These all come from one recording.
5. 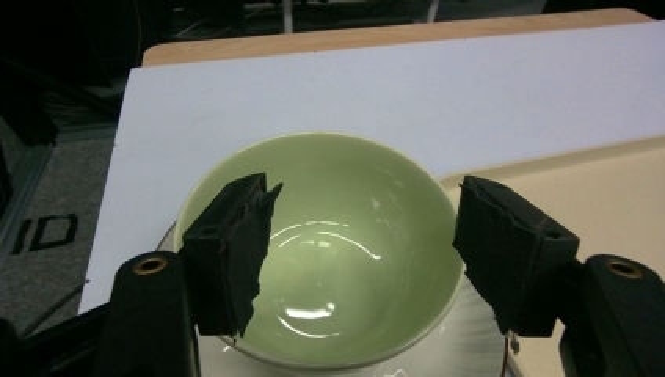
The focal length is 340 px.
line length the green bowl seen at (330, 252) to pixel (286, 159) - 6.7 cm.
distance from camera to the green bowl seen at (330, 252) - 21.5 cm.
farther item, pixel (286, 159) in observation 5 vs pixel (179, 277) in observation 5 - Pixel (286, 159) in observation 5.
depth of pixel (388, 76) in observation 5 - 36.8 cm.
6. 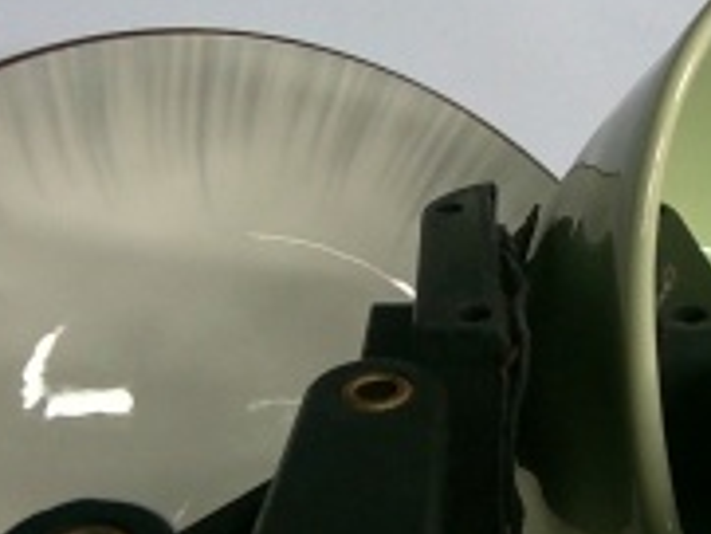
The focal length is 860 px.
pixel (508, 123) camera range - 24.6 cm.
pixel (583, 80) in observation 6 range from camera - 27.3 cm.
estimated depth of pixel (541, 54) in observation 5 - 42.1 cm.
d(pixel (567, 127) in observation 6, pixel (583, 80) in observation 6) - 2.5 cm.
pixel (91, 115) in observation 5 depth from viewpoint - 117.5 cm.
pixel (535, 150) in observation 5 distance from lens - 29.8 cm.
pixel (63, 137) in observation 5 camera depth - 115.7 cm.
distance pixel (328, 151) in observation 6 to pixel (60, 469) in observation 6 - 8.4 cm.
